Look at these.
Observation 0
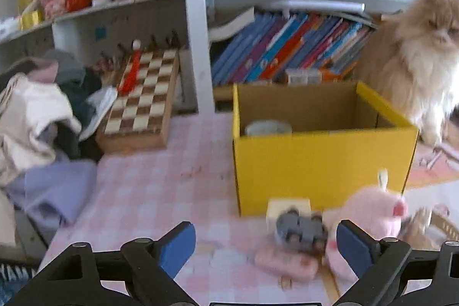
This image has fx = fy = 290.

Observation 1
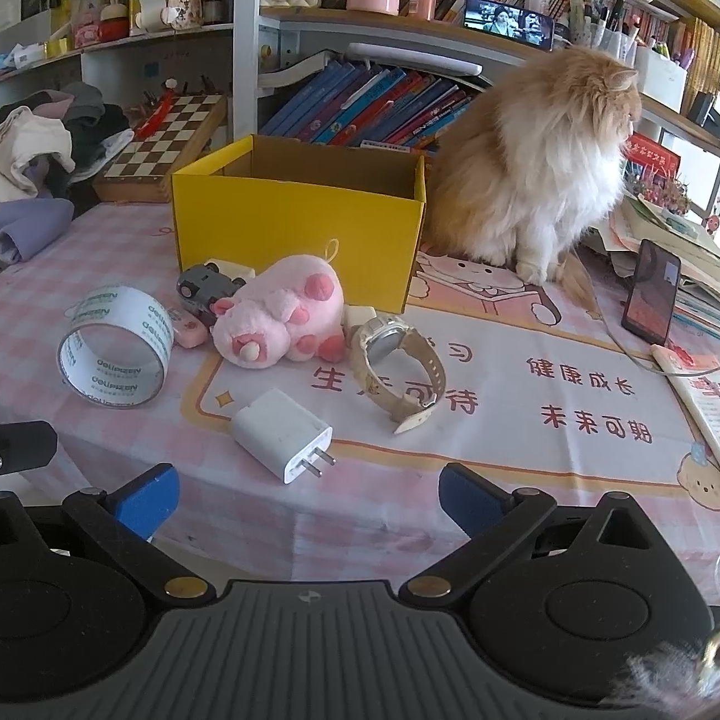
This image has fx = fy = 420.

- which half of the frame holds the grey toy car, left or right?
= left
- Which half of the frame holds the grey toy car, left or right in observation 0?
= right
